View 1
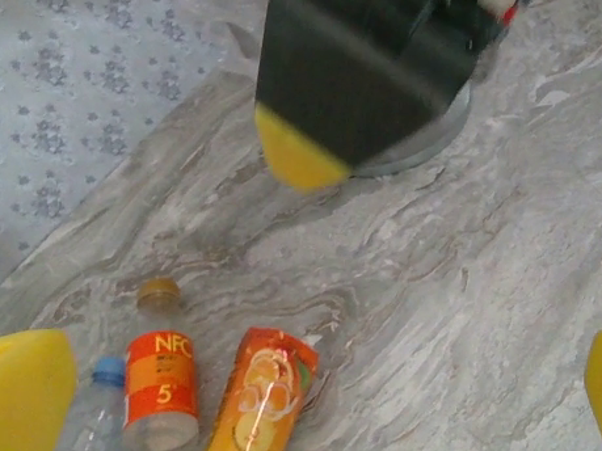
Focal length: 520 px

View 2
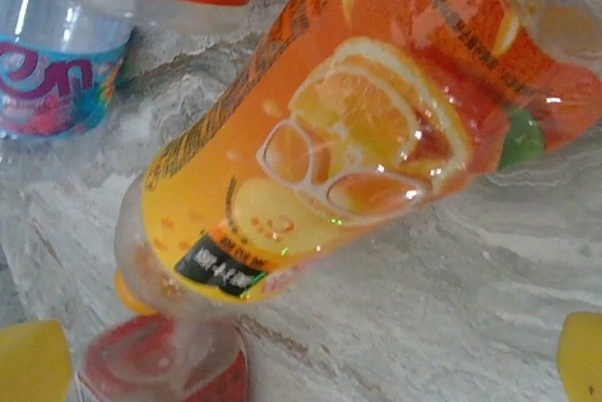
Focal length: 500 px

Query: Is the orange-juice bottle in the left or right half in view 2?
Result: Right.
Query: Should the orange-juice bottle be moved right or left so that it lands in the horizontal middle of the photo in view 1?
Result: Right.
